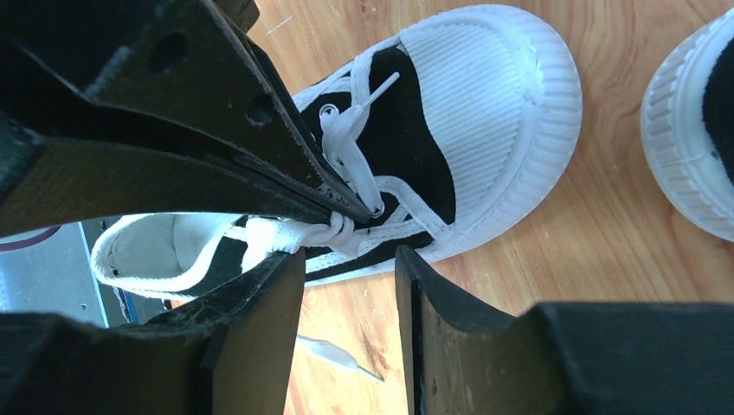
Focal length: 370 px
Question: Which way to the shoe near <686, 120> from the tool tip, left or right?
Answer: The shoe near <686, 120>? right.

